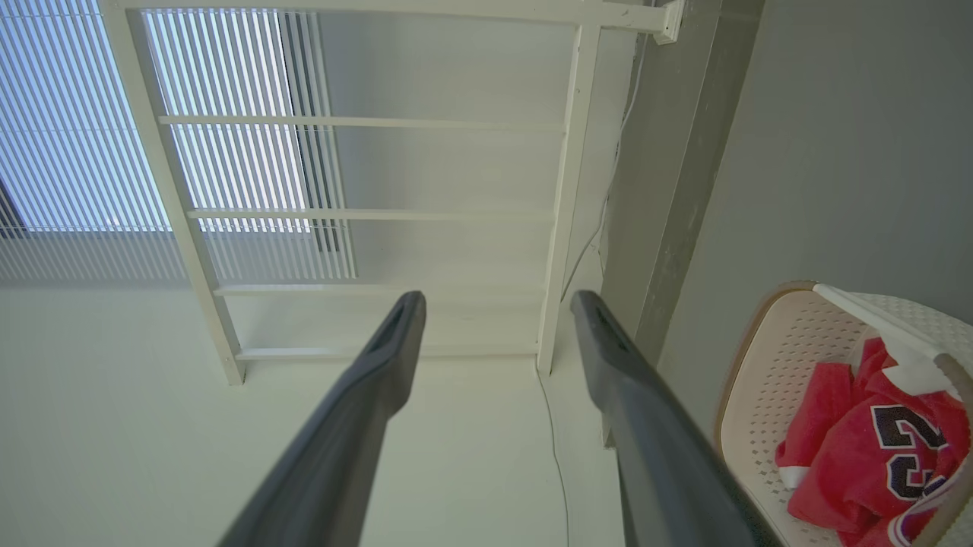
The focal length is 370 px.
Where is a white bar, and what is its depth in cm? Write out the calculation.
Pixel: (198, 213)
Endpoints: (186, 213), (553, 216)
Apparent span = √((553 - 186)² + (216 - 213)²) = 367 px
Real span ≈ 84.7 cm
Depth = focal length × real span / apparent span = 370 × 84.7 / 367 = 85.4 cm
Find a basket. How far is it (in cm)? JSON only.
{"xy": [816, 320], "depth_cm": 43.3}
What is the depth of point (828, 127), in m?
0.48
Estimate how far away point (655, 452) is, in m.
0.07
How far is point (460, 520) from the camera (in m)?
0.97
